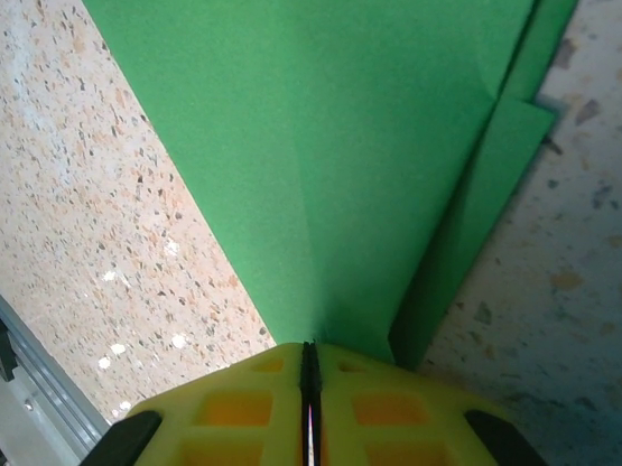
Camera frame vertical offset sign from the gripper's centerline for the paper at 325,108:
up
